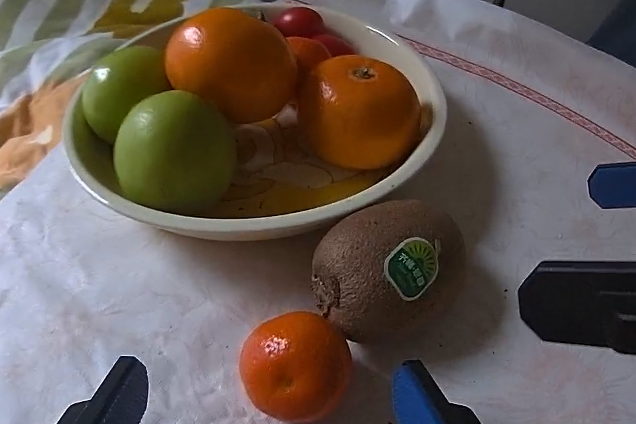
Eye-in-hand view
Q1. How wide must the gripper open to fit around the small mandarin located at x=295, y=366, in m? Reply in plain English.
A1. In reality, the small mandarin located at x=295, y=366 is 0.036 m wide.

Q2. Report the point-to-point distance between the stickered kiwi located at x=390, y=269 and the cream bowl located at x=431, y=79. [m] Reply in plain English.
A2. Measured point to point, the stickered kiwi located at x=390, y=269 and the cream bowl located at x=431, y=79 are 0.126 m apart.

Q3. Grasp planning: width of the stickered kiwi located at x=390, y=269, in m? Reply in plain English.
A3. To fit around the stickered kiwi located at x=390, y=269, the fingers should spread 0.042 m.

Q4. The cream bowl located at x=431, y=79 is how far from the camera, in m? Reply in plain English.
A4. The distance between the lens and the cream bowl located at x=431, y=79 is 0.192 m.

